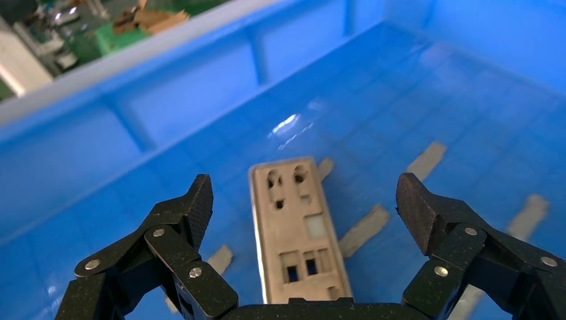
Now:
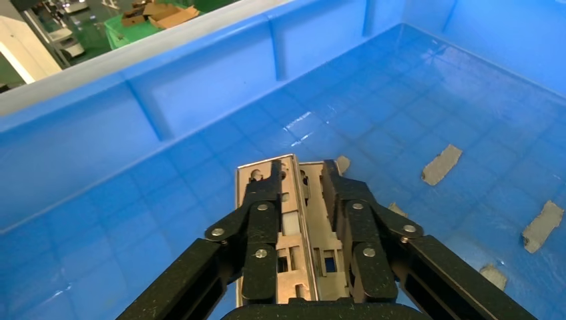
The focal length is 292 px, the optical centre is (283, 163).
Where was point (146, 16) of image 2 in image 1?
[136, 24]
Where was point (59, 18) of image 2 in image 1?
[49, 30]
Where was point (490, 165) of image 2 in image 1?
[473, 161]
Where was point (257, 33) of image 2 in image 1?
[236, 39]
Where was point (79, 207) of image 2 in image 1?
[63, 222]
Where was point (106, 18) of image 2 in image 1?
[97, 27]
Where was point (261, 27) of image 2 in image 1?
[239, 32]
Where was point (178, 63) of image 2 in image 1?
[156, 73]
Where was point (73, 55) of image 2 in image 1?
[65, 65]
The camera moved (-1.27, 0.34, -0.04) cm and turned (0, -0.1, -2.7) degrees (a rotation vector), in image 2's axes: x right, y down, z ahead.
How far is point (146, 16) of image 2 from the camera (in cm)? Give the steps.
In image 1: (136, 24)
Lens distortion: small
Corrected for the turn = (136, 24) rotated by (0, 0.1, 2.7) degrees = (143, 17)
Disparity in x = 143 - 146 = -3 px, too small to triangulate
Depth by eye ≈ 225.8 cm
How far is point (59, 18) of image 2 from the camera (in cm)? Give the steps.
In image 1: (49, 30)
Lens distortion: small
Corrected for the turn = (49, 30) rotated by (0, 0.1, 2.7) degrees = (56, 19)
Disparity in x = 56 - 59 = -3 px, too small to triangulate
Depth by eye ≈ 251.3 cm
